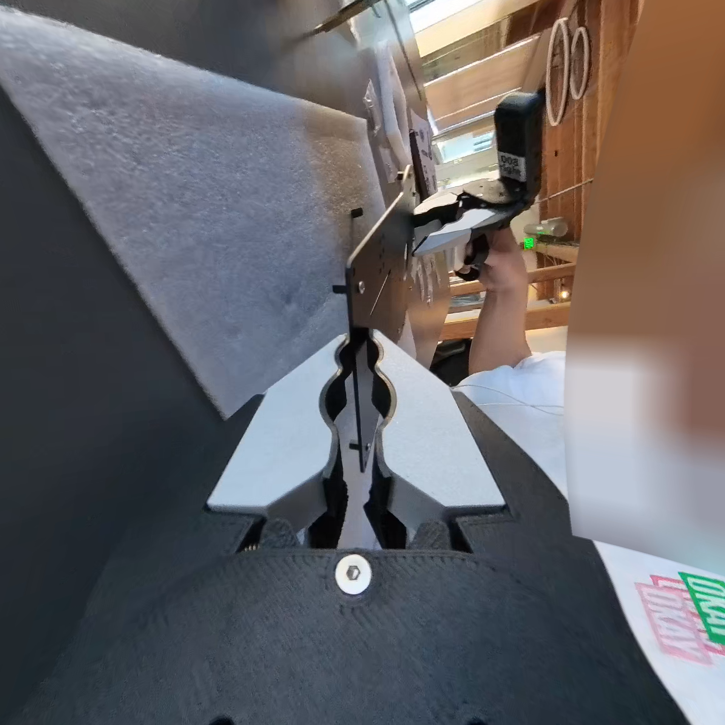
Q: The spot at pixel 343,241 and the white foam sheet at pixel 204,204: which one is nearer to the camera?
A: The white foam sheet at pixel 204,204, I think.
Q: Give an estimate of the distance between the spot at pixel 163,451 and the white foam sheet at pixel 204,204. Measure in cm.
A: The distance is about 8.9 cm.
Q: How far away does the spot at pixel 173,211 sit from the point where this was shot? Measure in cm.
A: It's roughly 10.2 cm from the lens.
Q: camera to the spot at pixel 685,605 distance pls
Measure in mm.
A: Depth: 170 mm.
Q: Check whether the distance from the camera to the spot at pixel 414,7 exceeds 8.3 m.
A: nope
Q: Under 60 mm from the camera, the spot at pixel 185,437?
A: nope
